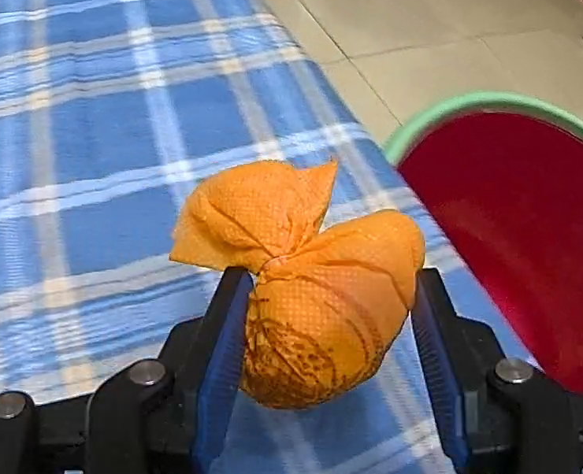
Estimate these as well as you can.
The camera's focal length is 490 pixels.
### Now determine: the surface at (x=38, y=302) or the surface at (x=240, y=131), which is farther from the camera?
the surface at (x=240, y=131)

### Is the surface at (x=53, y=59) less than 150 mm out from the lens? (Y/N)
N

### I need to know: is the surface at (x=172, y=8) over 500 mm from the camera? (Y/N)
N

